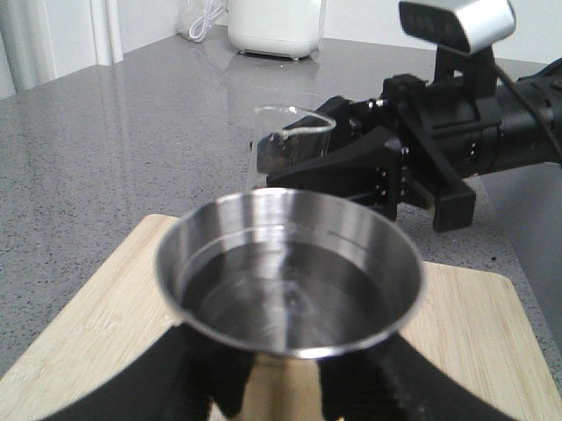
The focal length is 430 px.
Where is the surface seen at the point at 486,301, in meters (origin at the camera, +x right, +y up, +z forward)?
(0.137, -0.072, 0.291)

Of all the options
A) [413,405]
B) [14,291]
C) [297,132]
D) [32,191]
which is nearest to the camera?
[413,405]

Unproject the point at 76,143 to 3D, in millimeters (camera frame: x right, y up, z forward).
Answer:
(-229, 56, 488)

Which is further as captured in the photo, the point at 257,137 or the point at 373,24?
the point at 373,24

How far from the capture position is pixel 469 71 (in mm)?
241

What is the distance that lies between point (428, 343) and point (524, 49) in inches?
47.44

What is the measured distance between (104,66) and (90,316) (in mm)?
638

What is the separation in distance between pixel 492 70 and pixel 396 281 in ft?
0.60

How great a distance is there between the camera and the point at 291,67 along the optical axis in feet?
2.94

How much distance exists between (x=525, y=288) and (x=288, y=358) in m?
0.33

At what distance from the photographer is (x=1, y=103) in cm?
56.9

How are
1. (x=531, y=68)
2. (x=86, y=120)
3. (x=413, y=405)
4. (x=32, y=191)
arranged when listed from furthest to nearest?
1. (x=531, y=68)
2. (x=86, y=120)
3. (x=32, y=191)
4. (x=413, y=405)

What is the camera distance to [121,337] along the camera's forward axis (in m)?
0.24

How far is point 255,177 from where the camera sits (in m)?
0.24

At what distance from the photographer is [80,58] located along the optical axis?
0.74 meters

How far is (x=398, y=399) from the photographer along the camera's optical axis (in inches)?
2.83

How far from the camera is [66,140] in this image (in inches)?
19.40

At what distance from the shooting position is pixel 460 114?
25.1 cm

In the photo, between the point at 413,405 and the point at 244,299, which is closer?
the point at 413,405

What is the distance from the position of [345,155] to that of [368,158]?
1.2cm

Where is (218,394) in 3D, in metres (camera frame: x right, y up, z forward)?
(-0.012, -0.039, 0.085)

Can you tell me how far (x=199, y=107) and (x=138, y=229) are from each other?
346 mm
